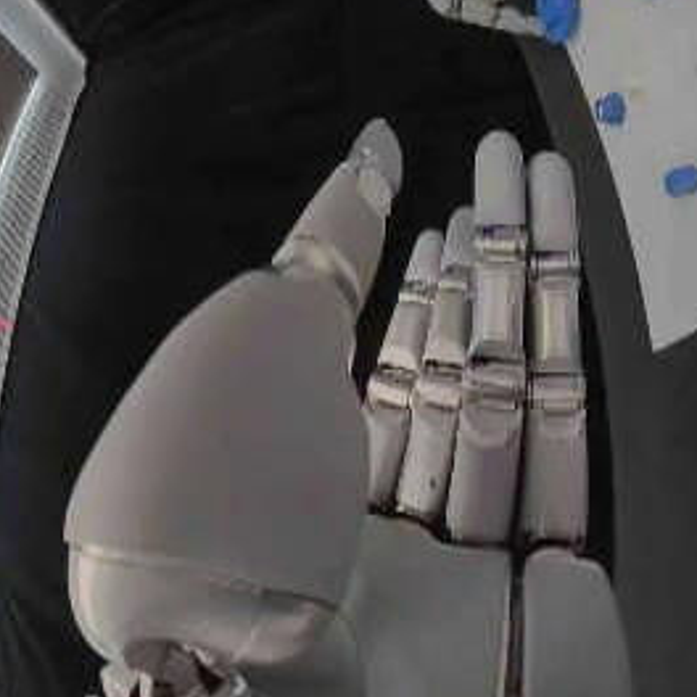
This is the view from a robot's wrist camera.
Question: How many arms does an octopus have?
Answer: An octopus has eight arms.

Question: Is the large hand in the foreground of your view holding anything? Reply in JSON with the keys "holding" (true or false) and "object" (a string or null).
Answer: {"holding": false, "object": null}

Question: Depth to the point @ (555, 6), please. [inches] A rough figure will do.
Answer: roughly 9 inches

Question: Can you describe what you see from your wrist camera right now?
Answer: A light grey robotic hand with jointed fingers and a thumb fills much of the view, held open over a dark background. At the upper right there are small blue objects on or beside a white surface, and part of another pale hand-like shape shows at the top edge. The edge of a light-coloured framed object is visible on the left.

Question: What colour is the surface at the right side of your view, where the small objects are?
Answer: It is a white or very light grey surface.

